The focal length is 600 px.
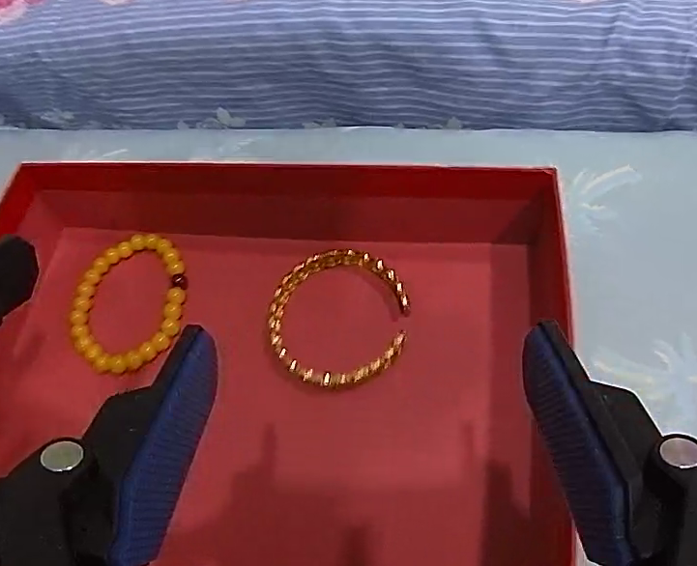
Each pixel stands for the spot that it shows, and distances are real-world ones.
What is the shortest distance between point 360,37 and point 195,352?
236 millimetres

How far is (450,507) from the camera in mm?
196

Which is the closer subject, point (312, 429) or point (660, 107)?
point (312, 429)

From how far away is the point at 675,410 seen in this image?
0.197 metres

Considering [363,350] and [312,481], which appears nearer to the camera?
[312,481]

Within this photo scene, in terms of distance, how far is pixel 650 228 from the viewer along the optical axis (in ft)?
0.777

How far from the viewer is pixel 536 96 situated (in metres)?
0.292

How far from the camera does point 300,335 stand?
0.782ft

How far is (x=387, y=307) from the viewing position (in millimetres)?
239

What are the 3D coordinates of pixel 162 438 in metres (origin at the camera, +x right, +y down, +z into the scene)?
(-0.028, 0.024, 0.087)

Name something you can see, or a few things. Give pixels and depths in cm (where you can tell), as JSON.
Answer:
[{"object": "open gold bangle", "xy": [340, 319]}, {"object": "yellow bead bracelet", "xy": [128, 304]}, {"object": "red tray", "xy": [290, 182], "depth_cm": 23.0}]

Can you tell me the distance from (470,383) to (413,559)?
0.068 m

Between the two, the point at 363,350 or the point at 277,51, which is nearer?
the point at 363,350

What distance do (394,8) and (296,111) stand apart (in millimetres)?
86

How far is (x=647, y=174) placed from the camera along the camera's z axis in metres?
0.251

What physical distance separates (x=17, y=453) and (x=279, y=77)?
0.239 m

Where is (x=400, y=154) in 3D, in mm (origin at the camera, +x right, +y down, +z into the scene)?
(25, -61, 280)

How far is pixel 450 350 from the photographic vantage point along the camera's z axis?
226 millimetres
